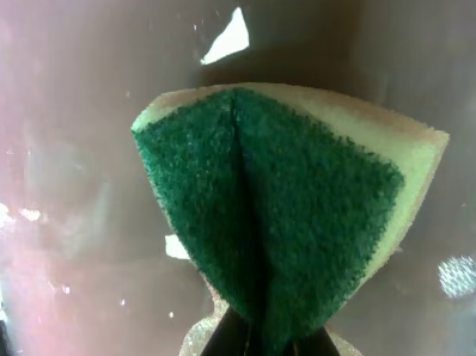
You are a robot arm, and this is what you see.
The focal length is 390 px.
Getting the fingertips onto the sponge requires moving 0.2 inches right, 1.6 inches up and 0.3 inches back.
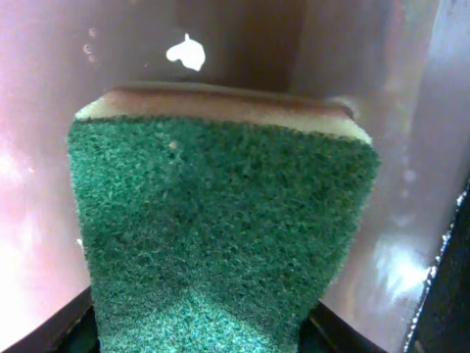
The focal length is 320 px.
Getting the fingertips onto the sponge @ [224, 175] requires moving 0.2 inches right, 1.9 inches up and 0.8 inches back.
